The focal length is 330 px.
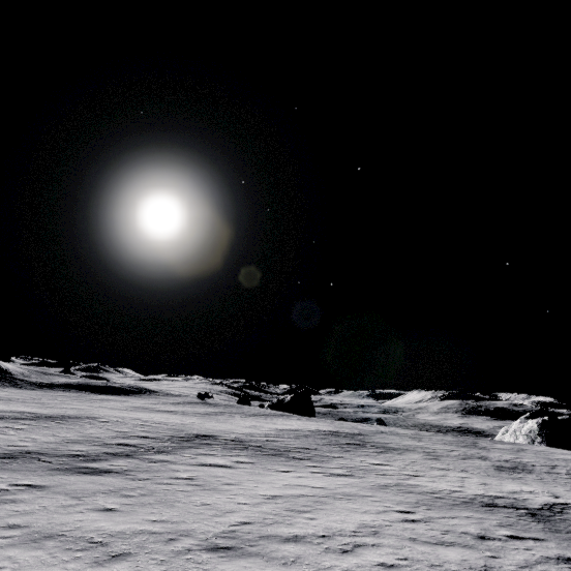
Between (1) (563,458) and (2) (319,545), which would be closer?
(2) (319,545)

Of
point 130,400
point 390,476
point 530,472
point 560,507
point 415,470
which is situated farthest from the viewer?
point 130,400

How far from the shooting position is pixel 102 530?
815cm

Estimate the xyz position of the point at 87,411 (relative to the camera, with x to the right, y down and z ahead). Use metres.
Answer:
(-22.24, 14.38, 35.81)

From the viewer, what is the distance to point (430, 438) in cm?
4337

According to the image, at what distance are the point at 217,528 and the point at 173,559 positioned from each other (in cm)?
218

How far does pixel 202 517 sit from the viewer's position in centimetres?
968

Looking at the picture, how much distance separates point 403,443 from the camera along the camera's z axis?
118 ft

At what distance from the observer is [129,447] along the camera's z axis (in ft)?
64.8

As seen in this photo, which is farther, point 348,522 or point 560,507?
point 560,507

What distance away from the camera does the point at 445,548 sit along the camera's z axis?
30.1 ft

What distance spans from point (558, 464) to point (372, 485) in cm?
2615

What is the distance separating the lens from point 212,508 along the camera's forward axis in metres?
10.6

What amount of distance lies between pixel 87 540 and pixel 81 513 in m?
2.07

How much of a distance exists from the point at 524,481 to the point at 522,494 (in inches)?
214

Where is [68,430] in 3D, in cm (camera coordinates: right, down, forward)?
(-1572, 1071, 2305)

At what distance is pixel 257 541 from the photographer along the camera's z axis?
838cm

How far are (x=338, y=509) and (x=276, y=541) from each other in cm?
413

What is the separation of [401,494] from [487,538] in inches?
190

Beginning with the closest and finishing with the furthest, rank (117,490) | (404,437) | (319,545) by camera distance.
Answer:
(319,545) → (117,490) → (404,437)

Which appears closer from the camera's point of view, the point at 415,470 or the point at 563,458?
the point at 415,470

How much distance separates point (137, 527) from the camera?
8550 mm

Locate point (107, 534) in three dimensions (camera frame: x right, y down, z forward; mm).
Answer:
(-4488, 6305, 7945)
